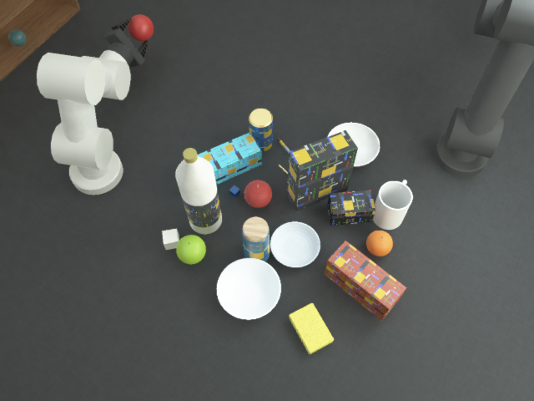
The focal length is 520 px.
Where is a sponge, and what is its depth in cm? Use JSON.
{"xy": [310, 328], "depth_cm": 122.0}
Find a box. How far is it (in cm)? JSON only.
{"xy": [320, 170], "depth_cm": 126.6}
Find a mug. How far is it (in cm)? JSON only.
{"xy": [392, 199], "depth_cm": 138.9}
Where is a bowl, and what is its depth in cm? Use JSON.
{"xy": [249, 288], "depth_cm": 129.2}
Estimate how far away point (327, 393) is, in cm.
117.4
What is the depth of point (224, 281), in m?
1.280
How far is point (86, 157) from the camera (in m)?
1.300
